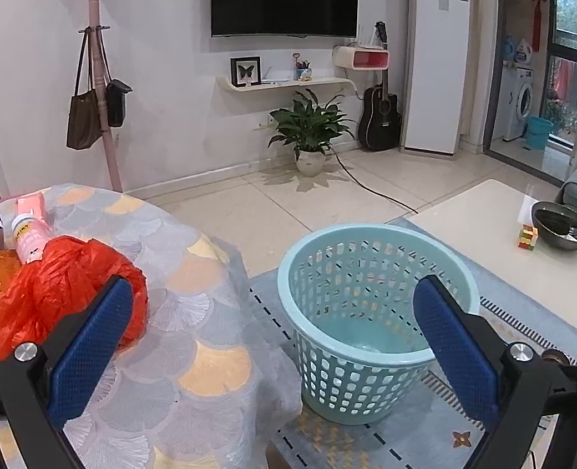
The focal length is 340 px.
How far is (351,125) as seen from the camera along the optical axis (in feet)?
8.214

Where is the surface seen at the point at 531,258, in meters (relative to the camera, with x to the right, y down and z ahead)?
(0.721, 0.100, 0.834)

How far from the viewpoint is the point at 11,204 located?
0.386 m

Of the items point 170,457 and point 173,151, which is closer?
point 170,457

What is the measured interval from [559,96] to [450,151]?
82.00 inches

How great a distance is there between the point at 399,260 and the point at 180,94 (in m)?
1.627

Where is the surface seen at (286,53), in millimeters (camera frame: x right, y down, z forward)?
(-7, -1126, 1932)

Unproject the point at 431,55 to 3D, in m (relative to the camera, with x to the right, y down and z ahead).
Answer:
(1.098, -1.305, 2.159)

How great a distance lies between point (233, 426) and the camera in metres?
0.193

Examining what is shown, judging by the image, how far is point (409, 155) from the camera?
2.557 m

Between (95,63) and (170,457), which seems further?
(95,63)

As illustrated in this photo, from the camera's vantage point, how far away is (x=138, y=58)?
1.484 meters

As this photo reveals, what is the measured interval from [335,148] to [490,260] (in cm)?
183.2

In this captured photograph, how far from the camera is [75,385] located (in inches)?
2.68

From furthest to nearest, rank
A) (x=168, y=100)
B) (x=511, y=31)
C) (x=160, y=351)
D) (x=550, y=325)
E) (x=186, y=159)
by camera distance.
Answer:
(x=511, y=31), (x=186, y=159), (x=168, y=100), (x=550, y=325), (x=160, y=351)

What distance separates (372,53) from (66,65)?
1.976m

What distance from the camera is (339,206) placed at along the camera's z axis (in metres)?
1.889

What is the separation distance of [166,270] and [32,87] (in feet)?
5.471

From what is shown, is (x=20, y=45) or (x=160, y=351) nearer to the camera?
(x=160, y=351)

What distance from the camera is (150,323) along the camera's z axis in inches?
10.32

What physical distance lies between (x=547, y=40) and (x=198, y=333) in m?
4.527

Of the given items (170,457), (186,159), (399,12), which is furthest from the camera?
(399,12)

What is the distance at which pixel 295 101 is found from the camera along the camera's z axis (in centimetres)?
208.2
